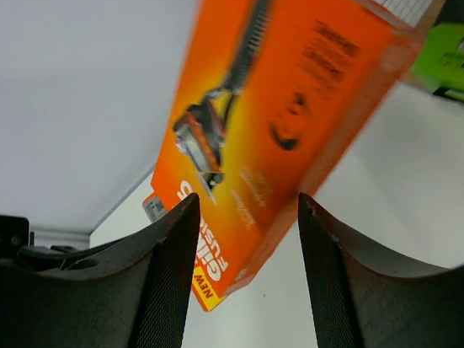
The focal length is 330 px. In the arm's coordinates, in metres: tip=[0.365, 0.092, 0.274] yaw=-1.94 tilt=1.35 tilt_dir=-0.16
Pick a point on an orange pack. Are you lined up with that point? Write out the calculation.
Orange pack: at (295, 58)
Where the gripper would land if lowered straight down: (274, 210)
Error right in the image ≈ 0.039 m
Error up in the image ≈ 0.051 m
Image right, in the arm's axes = (cos(yaw), sin(yaw)) = (cos(-1.94), sin(-1.94)) = (-0.361, -0.933)
Image up, in the arm's axes = (-sin(yaw), cos(yaw)) = (0.933, -0.361)
Move = error right * image right + error up * image up = 0.039 * (-0.361, -0.933) + 0.051 * (0.933, -0.361) = (0.034, -0.055) m
Target = tip + move = (0.365, 0.092) + (0.034, -0.055) = (0.399, 0.037) m
Length of the move = sqrt(0.034^2 + (-0.055)^2) = 0.065 m
Lined up (within 0.02 m)? 0.065 >= 0.02, so no
